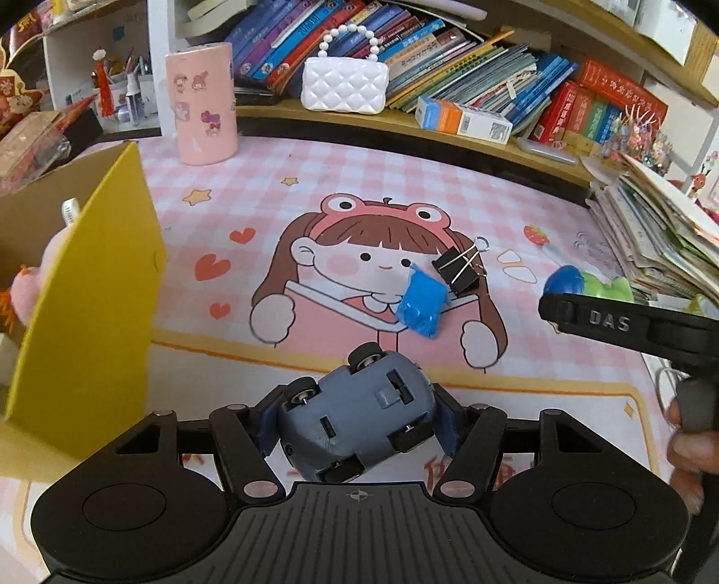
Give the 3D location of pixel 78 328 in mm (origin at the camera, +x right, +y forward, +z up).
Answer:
(-134, 117, -8)

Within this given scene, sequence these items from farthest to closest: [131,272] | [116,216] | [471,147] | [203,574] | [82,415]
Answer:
[471,147]
[131,272]
[116,216]
[82,415]
[203,574]

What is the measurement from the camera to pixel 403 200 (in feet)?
1.21

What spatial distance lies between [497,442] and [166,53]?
60.2 cm

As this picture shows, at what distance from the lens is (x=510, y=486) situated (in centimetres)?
5.7

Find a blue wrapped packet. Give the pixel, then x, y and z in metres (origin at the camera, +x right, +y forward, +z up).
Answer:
[421, 304], at (0.044, 0.240, 0.004)

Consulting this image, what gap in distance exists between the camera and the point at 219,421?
0.09m

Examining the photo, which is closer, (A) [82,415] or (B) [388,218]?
(A) [82,415]

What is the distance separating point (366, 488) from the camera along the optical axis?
6.1 centimetres

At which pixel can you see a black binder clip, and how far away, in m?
(458, 270), 0.282 m

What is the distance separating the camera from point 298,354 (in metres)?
0.23

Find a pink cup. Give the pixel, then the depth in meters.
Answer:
[204, 103], 0.318 meters

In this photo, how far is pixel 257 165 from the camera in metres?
0.39

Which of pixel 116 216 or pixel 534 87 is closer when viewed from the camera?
pixel 116 216

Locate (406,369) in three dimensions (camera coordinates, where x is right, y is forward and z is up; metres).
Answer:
(0.016, 0.118, -0.021)

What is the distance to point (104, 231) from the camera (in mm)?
148

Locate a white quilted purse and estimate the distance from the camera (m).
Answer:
(344, 84), 0.400 m

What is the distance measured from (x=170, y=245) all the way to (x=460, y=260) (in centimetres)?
27.2

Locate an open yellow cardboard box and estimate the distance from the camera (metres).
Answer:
[94,304], 0.135 metres

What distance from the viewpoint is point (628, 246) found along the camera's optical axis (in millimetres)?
329

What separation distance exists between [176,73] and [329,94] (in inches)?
8.65

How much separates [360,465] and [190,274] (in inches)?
9.01

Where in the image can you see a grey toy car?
(359, 418)
